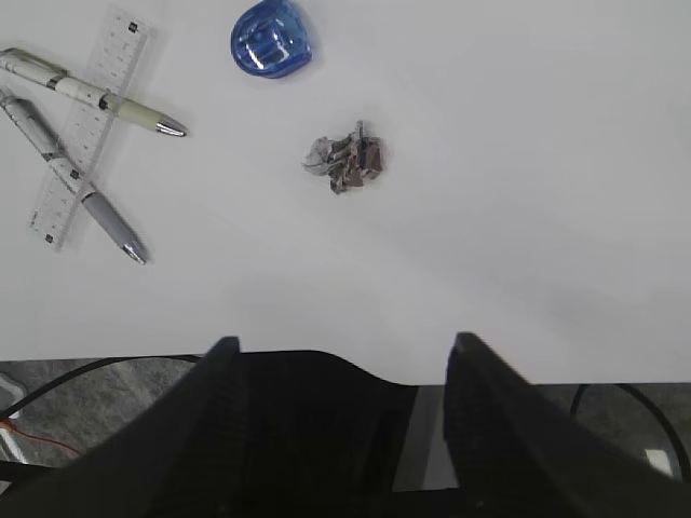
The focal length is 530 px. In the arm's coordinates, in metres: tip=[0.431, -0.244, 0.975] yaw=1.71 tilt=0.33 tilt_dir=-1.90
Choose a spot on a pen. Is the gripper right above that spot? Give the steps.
Pen: pixel (17, 62)
Where the gripper would land: (435, 194)
Offset right in the picture ≈ -0.265 m
Offset up in the picture ≈ 0.072 m
Picture right, in the arm's axes = (cos(yaw), sin(yaw)) = (cos(1.71), sin(1.71)) = (-0.139, 0.990)
Picture up, in the arm's axes = (-sin(yaw), cos(yaw)) = (-0.990, -0.139)
Move = offset right × picture right + offset up × picture up = -0.265 × (-0.139, 0.990) + 0.072 × (-0.990, -0.139) = (-0.034, -0.272) m
Goal = tip + move = (0.431, -0.244) + (-0.034, -0.272) = (0.397, -0.516) m
Distance to move = √((-0.034)² + (-0.272)²) = 0.274 m
Lined up (within 0.02 m)? 0.274 ≥ 0.02, so no
